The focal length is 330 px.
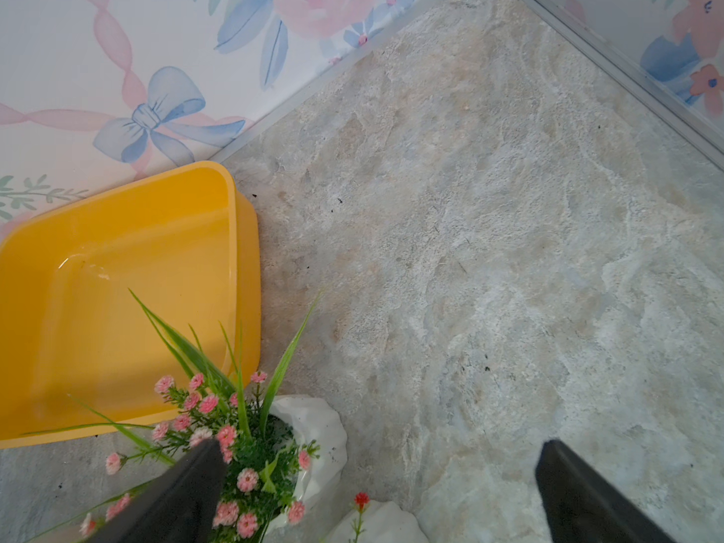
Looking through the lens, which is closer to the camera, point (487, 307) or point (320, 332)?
point (487, 307)

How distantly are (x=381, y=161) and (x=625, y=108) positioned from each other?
0.273 m

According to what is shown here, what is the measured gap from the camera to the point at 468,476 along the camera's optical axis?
291mm

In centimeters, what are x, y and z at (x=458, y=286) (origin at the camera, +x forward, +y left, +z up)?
(33.9, -10.0, -1.4)

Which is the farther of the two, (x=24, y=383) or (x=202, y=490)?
(x=24, y=383)

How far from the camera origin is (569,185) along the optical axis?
0.334 meters

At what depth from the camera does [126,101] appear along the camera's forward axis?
15.78 inches

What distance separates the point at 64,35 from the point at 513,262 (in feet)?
1.571

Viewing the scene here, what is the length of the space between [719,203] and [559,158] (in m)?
0.145

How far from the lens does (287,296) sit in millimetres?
399

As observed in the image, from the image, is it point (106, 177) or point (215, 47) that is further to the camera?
point (106, 177)

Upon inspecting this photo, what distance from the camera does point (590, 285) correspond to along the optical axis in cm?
30.2

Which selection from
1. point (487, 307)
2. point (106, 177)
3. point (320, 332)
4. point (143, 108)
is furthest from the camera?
point (106, 177)

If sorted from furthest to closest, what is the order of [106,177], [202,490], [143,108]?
[106,177]
[143,108]
[202,490]

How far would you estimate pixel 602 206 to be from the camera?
1.046ft

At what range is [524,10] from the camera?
412mm

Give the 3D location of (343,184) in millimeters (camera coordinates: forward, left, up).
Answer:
(418, 22, 100)

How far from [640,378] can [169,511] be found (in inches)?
13.60

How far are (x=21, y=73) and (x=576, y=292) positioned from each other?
0.568 m

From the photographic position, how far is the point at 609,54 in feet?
1.226

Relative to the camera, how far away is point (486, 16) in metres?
0.426

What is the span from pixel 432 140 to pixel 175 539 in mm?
402

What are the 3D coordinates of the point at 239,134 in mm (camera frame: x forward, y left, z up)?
(484, 171, 180)
